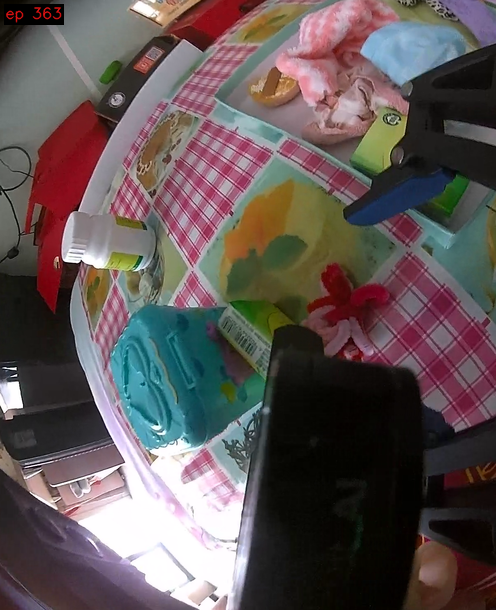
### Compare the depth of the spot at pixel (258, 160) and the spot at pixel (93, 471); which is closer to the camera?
the spot at pixel (258, 160)

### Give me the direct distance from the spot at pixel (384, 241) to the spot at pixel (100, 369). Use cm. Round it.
42 centimetres

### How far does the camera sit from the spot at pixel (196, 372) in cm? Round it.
11 centimetres

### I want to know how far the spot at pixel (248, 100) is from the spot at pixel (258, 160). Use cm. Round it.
8 centimetres

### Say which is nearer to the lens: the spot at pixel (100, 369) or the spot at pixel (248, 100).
the spot at pixel (248, 100)

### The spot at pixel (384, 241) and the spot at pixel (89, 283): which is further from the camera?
the spot at pixel (89, 283)

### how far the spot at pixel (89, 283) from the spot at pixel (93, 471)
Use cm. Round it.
71 centimetres

